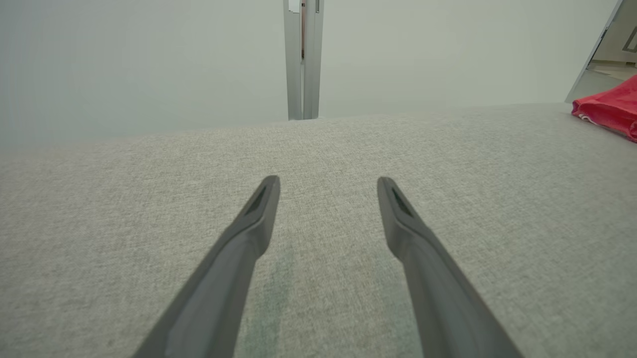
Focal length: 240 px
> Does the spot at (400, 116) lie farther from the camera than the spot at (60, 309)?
Yes
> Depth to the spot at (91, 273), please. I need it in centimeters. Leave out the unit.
11.0
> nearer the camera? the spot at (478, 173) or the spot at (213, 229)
spot at (213, 229)
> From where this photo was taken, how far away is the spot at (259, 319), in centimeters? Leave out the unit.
9.9
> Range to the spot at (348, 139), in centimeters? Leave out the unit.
23.6
